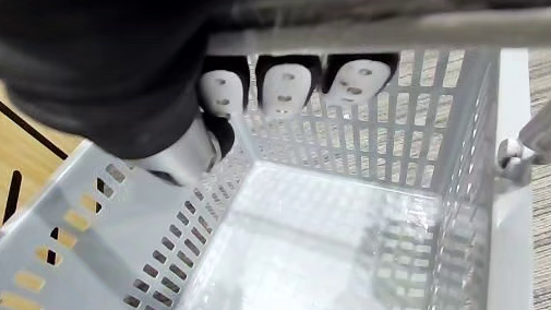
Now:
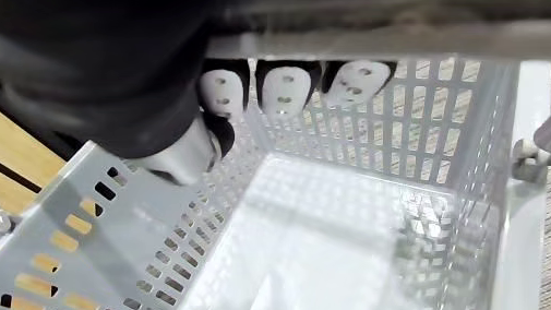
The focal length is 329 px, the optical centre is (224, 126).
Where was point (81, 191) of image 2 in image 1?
hidden
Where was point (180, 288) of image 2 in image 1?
[191, 266]
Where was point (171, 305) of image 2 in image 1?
[182, 282]
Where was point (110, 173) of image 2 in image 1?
hidden
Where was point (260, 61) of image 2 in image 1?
on the gripper
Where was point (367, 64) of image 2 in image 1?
on the gripper
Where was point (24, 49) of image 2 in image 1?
on the gripper
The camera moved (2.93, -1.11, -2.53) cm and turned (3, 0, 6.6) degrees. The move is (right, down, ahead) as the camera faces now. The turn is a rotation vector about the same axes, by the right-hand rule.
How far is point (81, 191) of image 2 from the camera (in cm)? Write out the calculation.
Match in image 1: hidden, so can't triangulate
Estimated depth: about 22.9 cm
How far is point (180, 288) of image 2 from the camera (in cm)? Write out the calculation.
Match in image 1: (191, 266)
Lens distortion: small
With the camera's turn undone = (191, 266) rotated by (-3, 0, -6.6) degrees = (208, 290)
Parallax in x = 208 - 180 = 28 px
Pixels from centre = 208 - 224 = -16 px
Depth = (focal length * move right - pixels from centre * move ahead) / parallax = (329 * 2.93 - (-16) * (-2.53)) / 28 = (963.97 - 40.48) / 28 = 923.49 / 28 = 33.0 cm
